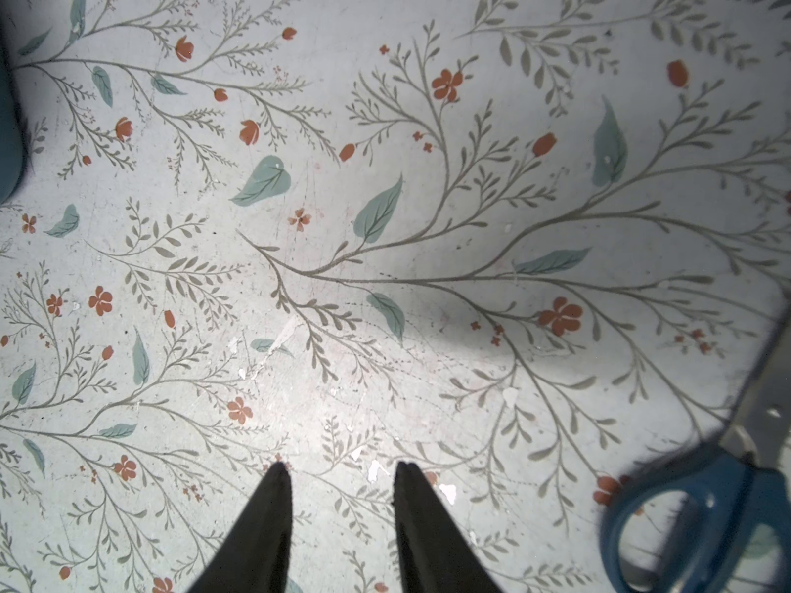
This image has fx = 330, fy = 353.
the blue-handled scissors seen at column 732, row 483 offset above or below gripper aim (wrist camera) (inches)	down by 1.2
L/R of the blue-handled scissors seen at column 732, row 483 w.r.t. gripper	right
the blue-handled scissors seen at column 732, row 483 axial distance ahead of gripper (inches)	0.8
